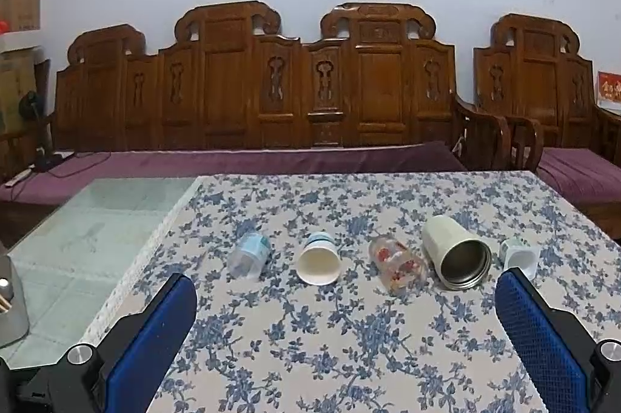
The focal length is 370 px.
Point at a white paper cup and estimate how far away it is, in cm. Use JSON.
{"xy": [318, 259], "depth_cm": 57.3}
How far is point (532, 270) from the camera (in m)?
0.57
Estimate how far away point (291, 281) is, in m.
0.59
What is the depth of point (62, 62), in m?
1.61
